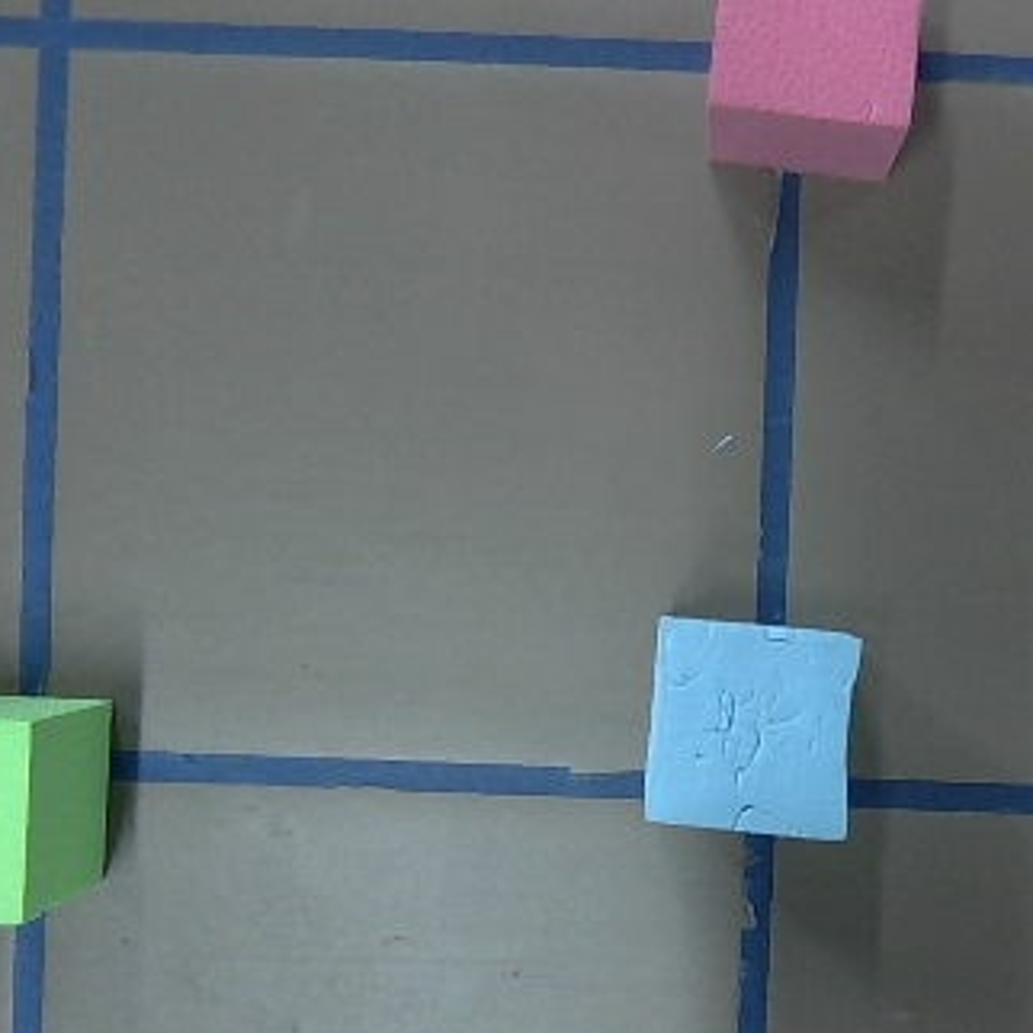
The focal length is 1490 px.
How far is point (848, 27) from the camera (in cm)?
42.2
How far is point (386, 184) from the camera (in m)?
0.482
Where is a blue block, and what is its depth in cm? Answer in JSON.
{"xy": [752, 700], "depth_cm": 42.9}
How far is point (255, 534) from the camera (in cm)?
48.5
